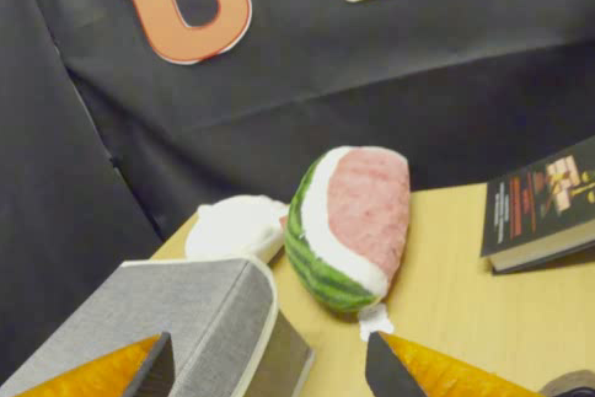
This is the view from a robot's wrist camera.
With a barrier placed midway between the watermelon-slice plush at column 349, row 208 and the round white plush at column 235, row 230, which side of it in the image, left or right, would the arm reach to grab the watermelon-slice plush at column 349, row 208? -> right
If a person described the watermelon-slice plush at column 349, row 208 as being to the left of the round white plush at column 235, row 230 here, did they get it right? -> no
